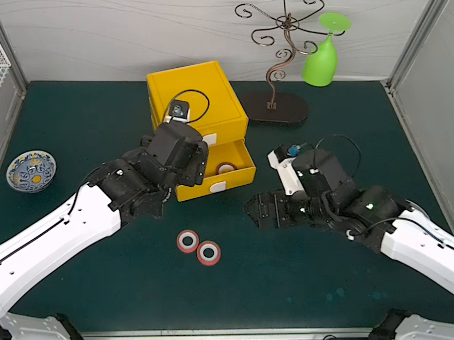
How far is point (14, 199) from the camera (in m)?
0.957
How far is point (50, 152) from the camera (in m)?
1.005
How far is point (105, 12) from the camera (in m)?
1.076
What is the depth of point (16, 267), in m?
0.436
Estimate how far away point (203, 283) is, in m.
0.871
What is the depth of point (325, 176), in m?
0.583
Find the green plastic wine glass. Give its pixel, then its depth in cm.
(318, 67), 97.5 cm
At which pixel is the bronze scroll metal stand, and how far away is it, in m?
(269, 105), 1.154 m
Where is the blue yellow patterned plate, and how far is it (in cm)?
(31, 172), 101.6 cm
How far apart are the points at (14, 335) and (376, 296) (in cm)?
70.6
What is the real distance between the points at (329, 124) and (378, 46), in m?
0.281
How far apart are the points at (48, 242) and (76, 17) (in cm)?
77.9
